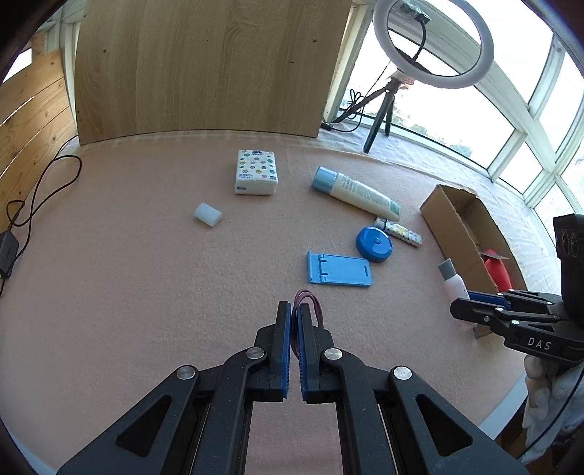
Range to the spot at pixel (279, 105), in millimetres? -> That's 369 mm.
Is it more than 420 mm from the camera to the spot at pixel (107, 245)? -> Nope
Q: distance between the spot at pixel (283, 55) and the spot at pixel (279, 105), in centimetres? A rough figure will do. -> The distance is about 10 cm.
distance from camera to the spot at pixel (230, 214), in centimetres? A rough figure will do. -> Depth: 27 cm.
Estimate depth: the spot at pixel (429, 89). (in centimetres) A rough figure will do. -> I'd say 47 cm.
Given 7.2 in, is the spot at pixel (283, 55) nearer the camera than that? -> Nope
